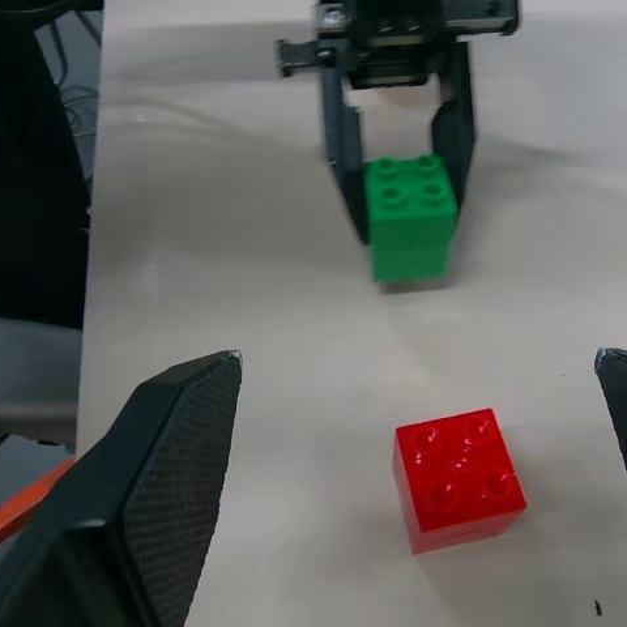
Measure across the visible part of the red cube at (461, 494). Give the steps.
Physical size ≈ 3.7 cm
Edges: (444, 417), (472, 540)
Apparent size = √((472 - 444)² + (540 - 417)²) = 126 px
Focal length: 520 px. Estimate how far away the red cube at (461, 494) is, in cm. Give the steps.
Depth = focal length × physical size / apparent size = 520 × 3.7 / 126 = 15.3 cm
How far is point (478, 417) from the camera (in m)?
0.151
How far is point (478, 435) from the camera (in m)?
0.148
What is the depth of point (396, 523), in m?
0.163
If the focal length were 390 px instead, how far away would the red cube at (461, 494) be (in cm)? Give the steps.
Depth = focal length × physical size / apparent size = 390 × 3.7 / 126 = 11.5 cm
